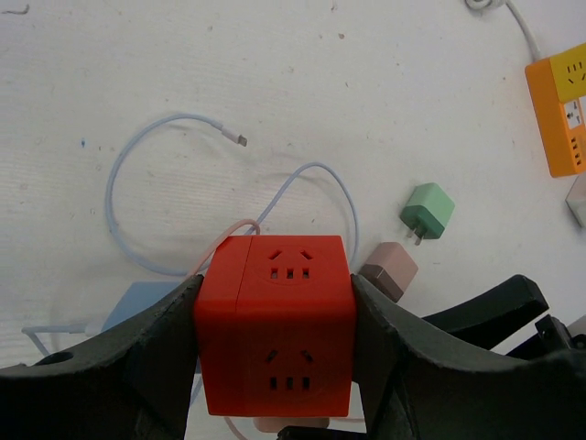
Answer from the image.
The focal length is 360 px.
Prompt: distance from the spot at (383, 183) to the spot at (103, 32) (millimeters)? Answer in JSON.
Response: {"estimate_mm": 268}

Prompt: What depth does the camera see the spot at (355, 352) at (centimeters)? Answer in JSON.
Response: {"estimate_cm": 13.1}

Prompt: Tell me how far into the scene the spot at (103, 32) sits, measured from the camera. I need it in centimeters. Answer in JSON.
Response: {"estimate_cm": 25.3}

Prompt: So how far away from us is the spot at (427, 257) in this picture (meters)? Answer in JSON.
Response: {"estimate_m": 0.384}

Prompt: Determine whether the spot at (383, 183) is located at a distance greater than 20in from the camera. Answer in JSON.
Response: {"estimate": false}

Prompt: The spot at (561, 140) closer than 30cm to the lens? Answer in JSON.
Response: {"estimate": false}

